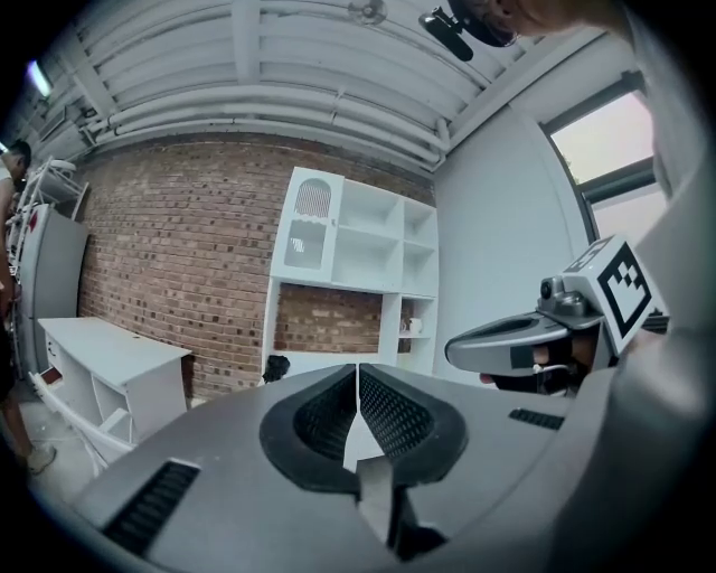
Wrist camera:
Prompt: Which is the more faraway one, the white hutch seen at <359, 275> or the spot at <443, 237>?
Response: The spot at <443, 237> is deeper.

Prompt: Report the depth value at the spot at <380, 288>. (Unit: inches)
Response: Maybe 37.0 in.

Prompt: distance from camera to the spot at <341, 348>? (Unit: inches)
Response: That's 45.0 in.

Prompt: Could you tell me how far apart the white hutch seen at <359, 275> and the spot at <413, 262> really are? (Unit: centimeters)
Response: The distance is about 43.9 cm.

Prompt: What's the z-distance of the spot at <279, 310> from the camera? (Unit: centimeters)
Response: It's 103.6 cm away.

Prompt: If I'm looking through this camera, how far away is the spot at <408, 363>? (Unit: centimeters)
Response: Estimated at 115.5 cm.

